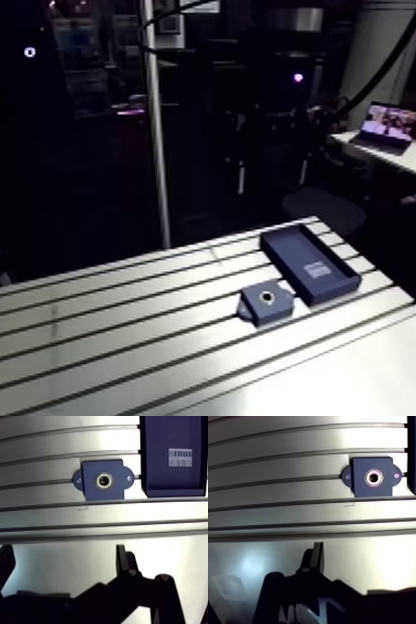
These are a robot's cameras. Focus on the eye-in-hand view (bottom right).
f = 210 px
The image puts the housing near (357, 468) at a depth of 0.379 meters.
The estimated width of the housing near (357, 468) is 0.077 meters.
